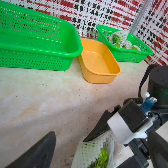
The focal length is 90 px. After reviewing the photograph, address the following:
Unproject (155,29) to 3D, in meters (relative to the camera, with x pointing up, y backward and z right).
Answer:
(0.383, -0.614, 0.532)

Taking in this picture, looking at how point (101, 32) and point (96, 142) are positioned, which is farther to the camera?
point (101, 32)

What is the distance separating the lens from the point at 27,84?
31.8 cm

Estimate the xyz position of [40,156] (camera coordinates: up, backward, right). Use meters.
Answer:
(-0.053, -0.082, -0.033)

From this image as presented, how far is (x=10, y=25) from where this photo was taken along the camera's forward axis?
43.6cm

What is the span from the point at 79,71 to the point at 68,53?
119mm

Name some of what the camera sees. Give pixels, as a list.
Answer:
- net [90,150]

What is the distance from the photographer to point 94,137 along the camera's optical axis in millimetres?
193

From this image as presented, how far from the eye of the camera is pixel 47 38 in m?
0.483

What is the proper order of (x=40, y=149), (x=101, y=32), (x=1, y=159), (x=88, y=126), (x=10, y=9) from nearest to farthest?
1. (x=40, y=149)
2. (x=1, y=159)
3. (x=88, y=126)
4. (x=10, y=9)
5. (x=101, y=32)

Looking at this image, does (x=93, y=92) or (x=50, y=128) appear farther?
(x=93, y=92)

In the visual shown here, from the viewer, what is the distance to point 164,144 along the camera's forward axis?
2.48 inches

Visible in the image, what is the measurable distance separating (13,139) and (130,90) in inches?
16.17

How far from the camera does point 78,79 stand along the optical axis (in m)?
0.379

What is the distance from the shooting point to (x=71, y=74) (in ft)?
1.269

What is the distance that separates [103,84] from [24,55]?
274 mm

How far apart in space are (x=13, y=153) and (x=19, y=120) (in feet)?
0.205

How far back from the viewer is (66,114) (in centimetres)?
28.1
